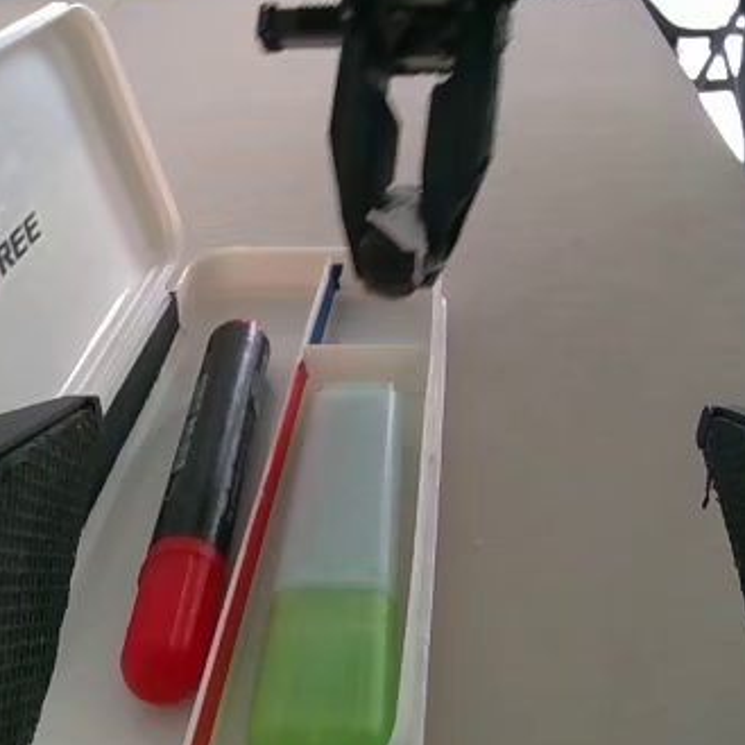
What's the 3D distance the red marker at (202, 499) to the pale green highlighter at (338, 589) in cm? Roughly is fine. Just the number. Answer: 4
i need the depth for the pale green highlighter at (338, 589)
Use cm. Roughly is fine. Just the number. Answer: 18
